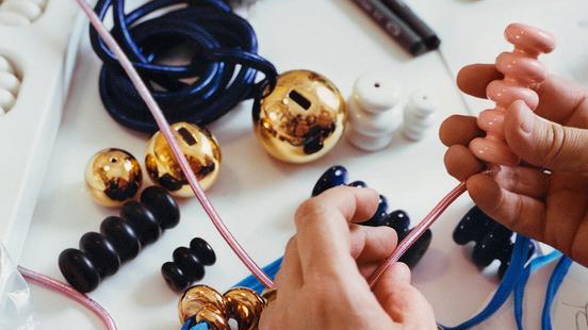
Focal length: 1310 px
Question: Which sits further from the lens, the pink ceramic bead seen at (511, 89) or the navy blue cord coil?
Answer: navy blue cord coil

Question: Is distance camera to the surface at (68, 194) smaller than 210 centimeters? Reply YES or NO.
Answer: YES

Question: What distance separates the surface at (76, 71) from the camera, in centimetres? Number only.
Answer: 93.3

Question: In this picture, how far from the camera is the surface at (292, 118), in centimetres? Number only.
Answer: 86.8

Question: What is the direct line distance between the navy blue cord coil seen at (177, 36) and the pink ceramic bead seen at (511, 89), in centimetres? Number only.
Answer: 27.3

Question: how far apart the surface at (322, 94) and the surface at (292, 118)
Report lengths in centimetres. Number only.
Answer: 2.7

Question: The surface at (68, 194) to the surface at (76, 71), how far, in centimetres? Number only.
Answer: 10.9

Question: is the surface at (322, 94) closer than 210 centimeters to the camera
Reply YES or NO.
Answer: YES

